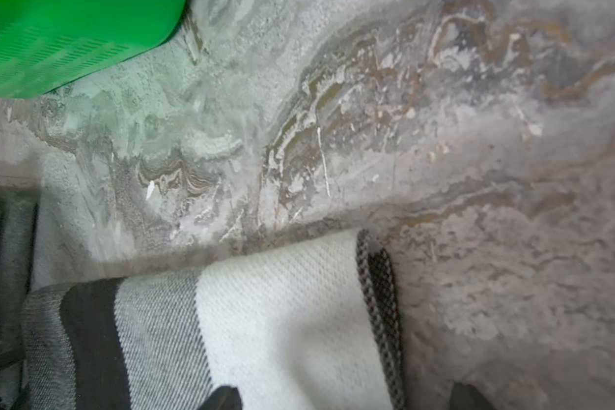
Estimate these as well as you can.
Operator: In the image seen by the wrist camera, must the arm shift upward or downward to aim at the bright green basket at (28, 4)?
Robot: Up, as the camera sees it.
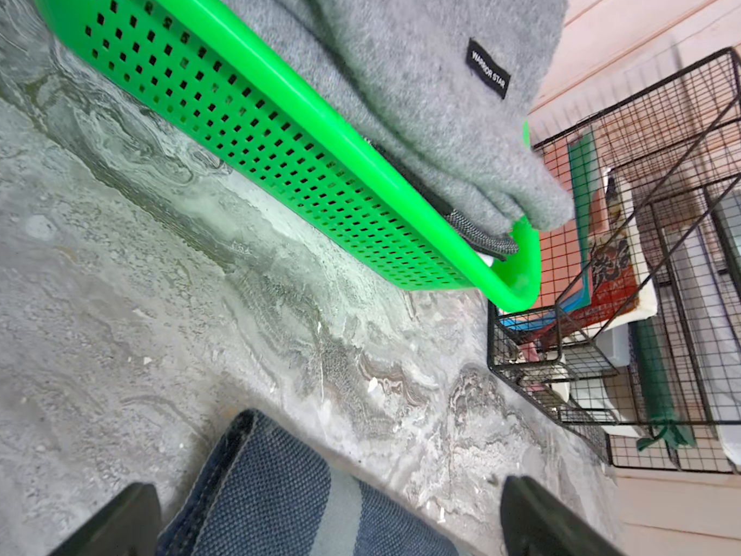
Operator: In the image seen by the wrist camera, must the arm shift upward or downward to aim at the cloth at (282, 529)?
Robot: Down, as the camera sees it.
